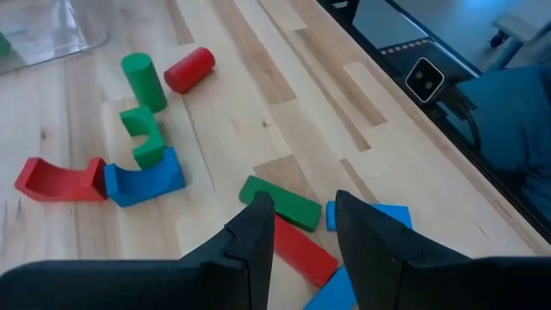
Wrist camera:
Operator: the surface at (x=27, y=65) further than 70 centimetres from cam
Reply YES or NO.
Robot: NO
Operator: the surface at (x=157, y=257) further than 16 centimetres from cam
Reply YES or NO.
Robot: YES
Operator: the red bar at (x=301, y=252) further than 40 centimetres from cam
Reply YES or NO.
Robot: NO
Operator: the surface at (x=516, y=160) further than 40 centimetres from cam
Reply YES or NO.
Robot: YES
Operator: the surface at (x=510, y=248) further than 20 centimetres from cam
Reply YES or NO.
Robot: YES
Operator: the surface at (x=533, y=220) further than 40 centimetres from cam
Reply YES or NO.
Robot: NO
